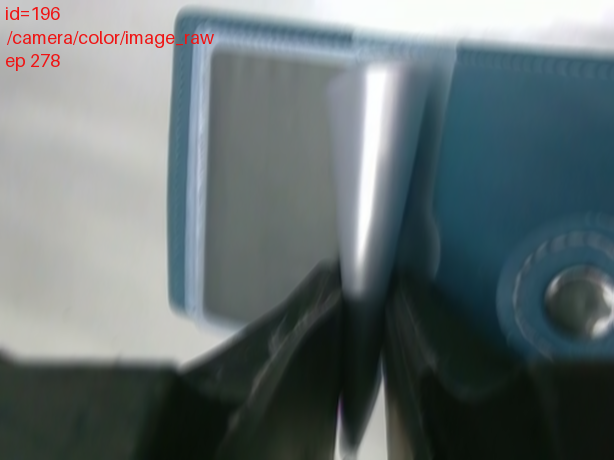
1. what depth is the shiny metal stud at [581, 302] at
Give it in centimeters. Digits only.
7.9
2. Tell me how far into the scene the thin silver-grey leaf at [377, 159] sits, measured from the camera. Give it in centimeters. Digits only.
11.6
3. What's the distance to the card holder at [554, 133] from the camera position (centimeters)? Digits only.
10.3
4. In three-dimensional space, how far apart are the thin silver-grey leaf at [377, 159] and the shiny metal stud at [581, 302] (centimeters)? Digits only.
5.4
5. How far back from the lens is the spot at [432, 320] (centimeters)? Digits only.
9.8
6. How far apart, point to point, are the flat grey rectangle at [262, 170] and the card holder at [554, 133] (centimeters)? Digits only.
9.0
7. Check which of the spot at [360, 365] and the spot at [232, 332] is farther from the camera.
spot at [232, 332]
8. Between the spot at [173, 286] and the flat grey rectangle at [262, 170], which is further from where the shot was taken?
spot at [173, 286]
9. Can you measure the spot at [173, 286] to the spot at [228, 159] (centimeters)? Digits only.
5.5
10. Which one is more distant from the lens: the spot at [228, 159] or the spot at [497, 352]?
spot at [228, 159]
